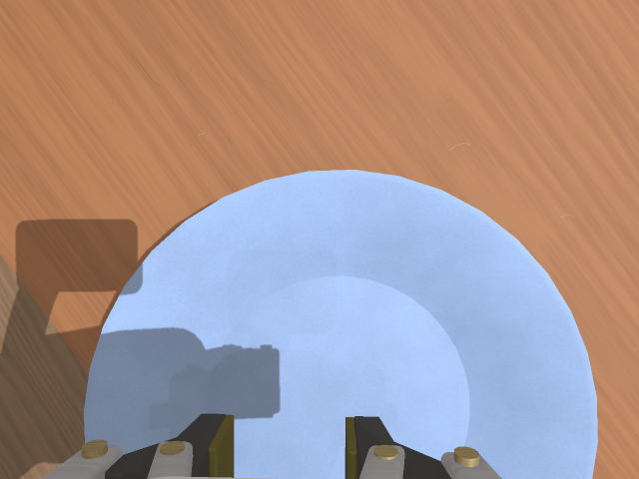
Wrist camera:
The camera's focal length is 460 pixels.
Query: Quick sanity check: the plate seen at (346, 333) more than 8.8 centimeters out from the camera? Reply YES or NO.
Result: YES
Query: What is the depth value of the spot at pixel (475, 32)? Use a full sentence.
Result: The spot at pixel (475, 32) appears at a camera distance of 19.8 centimeters.
Query: What is the distance between the camera and the spot at pixel (108, 77)? Use a full sentence.
Result: In camera coordinates, the spot at pixel (108, 77) has a depth of 20.0 centimeters.
Query: What is the direct line distance between the plate seen at (346, 333) and the spot at pixel (591, 47)? Use a full sentence.
Result: The 3D distance between the plate seen at (346, 333) and the spot at pixel (591, 47) comes to 16.2 centimeters.
Query: Looking at this photo, what's the depth of the spot at pixel (605, 77)? Use a full sentence.
Result: Along the camera's viewing axis, the spot at pixel (605, 77) is 19.8 centimeters out.
Query: Depth to the spot at pixel (303, 103), please. Use a full sentence.
Result: The spot at pixel (303, 103) is at a depth of 19.9 centimeters.
Query: Distance of the spot at pixel (84, 16) from the lens? Use a full sentence.
Result: Measured from the camera, the spot at pixel (84, 16) is 19.9 centimeters away.
Query: How distant is the spot at pixel (32, 441) from the spot at pixel (108, 77)? Use a full sentence.
Result: The 3D distance between the spot at pixel (108, 77) and the spot at pixel (32, 441) comes to 16.4 centimeters.
